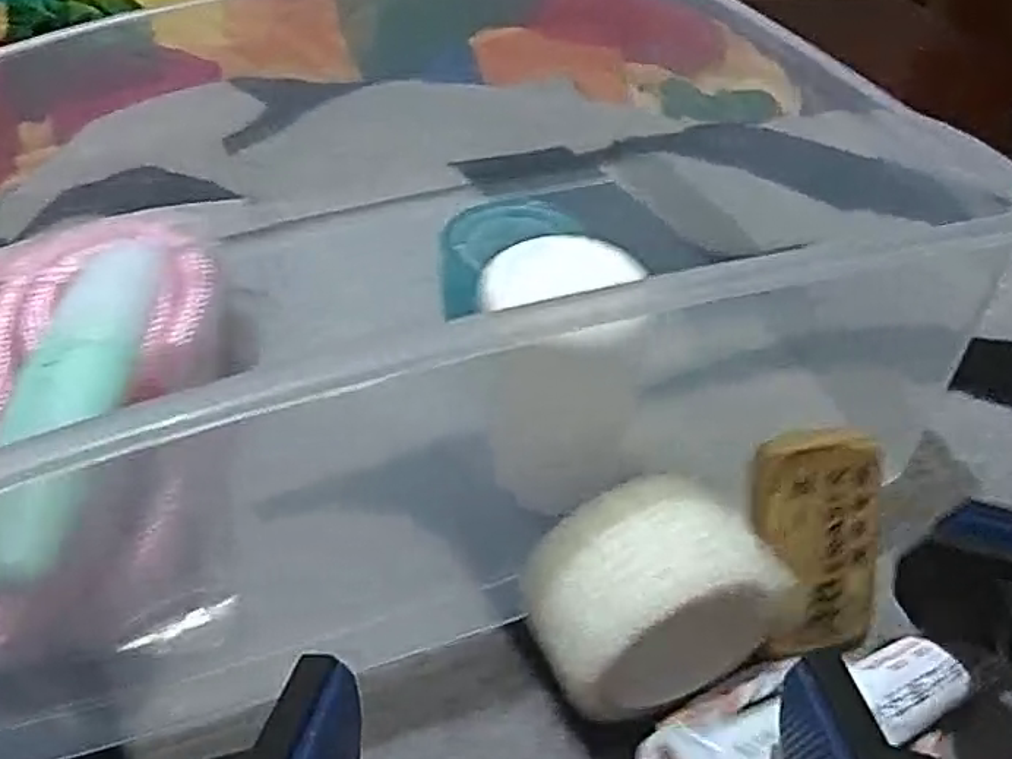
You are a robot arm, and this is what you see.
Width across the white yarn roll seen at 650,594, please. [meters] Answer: I'd put it at 0.038 meters.
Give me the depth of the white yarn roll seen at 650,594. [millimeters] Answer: 130 millimeters.
